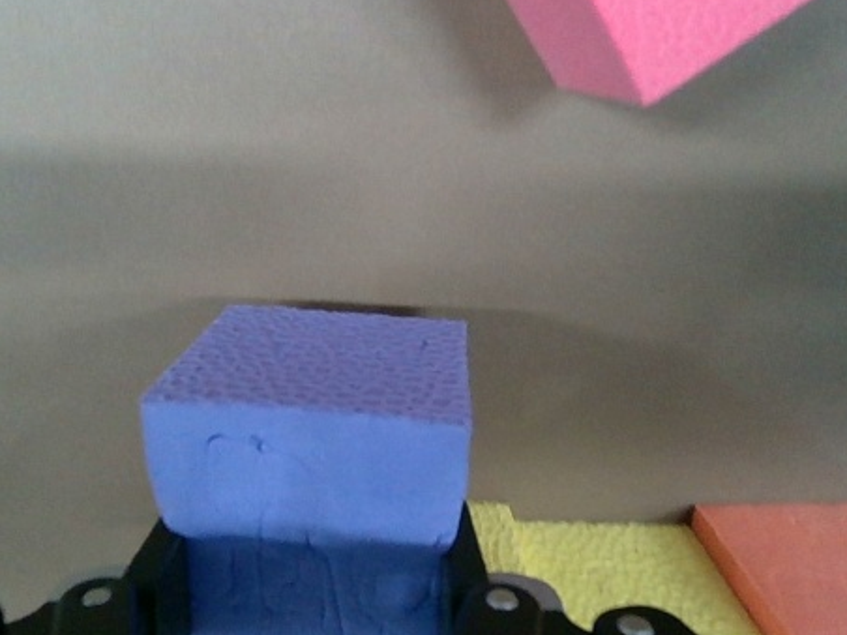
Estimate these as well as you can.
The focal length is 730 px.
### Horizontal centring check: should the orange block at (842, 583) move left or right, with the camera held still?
left

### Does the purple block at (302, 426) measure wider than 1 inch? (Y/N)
Y

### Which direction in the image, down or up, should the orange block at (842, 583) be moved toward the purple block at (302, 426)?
up

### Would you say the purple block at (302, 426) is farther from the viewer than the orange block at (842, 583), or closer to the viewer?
closer

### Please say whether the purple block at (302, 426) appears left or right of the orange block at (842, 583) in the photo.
left

